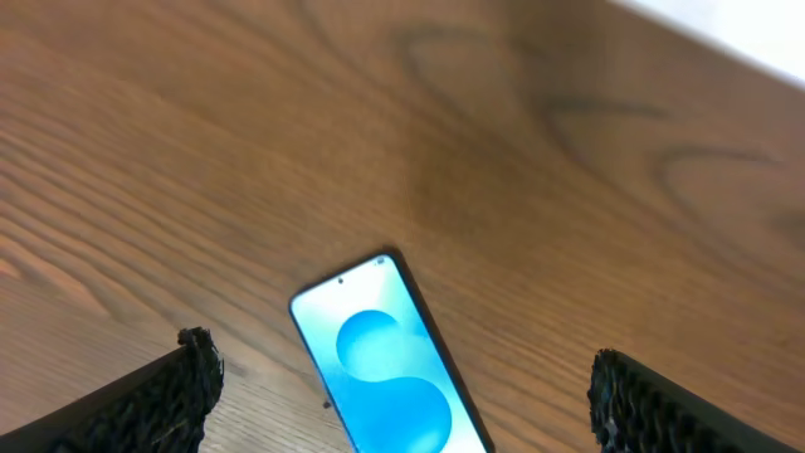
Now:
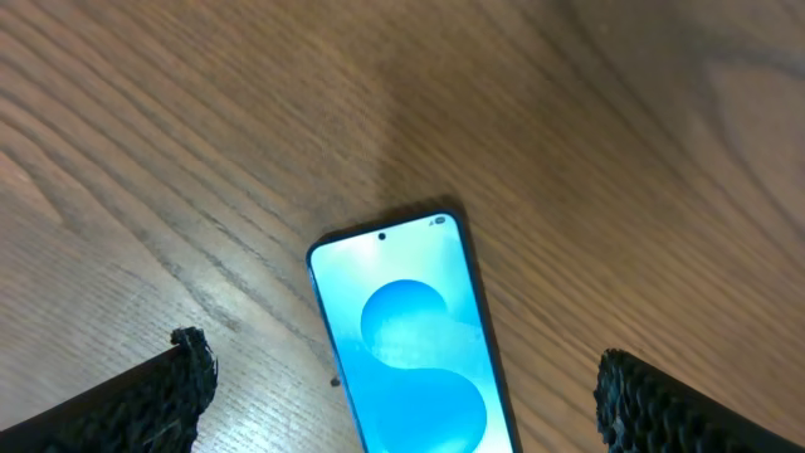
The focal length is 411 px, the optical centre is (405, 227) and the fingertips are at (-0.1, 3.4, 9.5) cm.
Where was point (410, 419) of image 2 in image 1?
[390, 423]
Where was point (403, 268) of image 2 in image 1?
[361, 302]
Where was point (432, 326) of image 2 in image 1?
[392, 343]
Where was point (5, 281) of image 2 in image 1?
[68, 367]
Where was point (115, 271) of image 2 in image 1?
[148, 345]
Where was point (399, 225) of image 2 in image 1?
[351, 270]
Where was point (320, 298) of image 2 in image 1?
[302, 336]
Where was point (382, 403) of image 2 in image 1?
[364, 411]
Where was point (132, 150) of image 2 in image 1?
[155, 253]
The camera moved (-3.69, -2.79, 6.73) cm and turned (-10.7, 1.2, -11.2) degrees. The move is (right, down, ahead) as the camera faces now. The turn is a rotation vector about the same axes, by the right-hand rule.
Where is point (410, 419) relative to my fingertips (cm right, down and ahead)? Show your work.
In image 1: (390, 423)
Lens distortion: small
Without the rotation = (390, 423) rotated by (10.7, -1.2, 11.2) degrees = (354, 329)
Shift in y = 329 - 419 = -90 px
Pixels from centre = 329 - 227 = 102 px
Depth = (focal length * move down - pixels from centre * move ahead) / shift = (411 * (-2.79) - 102 * 6.73) / (-90) = (-1146.69 - 686.46) / (-90) = -1833.15 / (-90) = 20.4 cm
Right of the camera = (x - centre x) * depth / focal length = (410 - 405) * 20.4 / 411 = 0.2 cm
Down from the camera = (y - centre y) * depth / focal length = (419 - 227) * 20.4 / 411 = 9.5 cm
Offset = (right, down, depth) - fingertips = (0.2, 9.5, 20.4) - (-0.1, 3.4, 9.5) = (0.3, 6.1, 10.9) cm
Between the fingers? no
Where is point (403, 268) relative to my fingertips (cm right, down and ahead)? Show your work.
In image 1: (361, 302)
Lens distortion: small
Without the rotation = (361, 302) rotated by (10.7, -1.2, 11.2) degrees = (347, 214)
Shift in x = 347 - 403 = -56 px
Pixels from centre = 347 - 405 = -58 px
Depth = (focal length * move right - pixels from centre * move ahead) / shift = (411 * (-3.69) - (-58) * 6.73) / (-56) = (-1516.59 - (-390.34)) / (-56) = -1126.25 / (-56) = 20.1 cm
Right of the camera = (x - centre x) * depth / focal length = (403 - 405) * 20.1 / 411 = -0.1 cm
Down from the camera = (y - centre y) * depth / focal length = (268 - 227) * 20.1 / 411 = 2.0 cm
Offset = (right, down, depth) - fingertips = (-0.1, 2.0, 20.1) - (-0.1, 3.4, 9.5) = (0.0, -1.4, 10.6) cm
Between the fingers? no
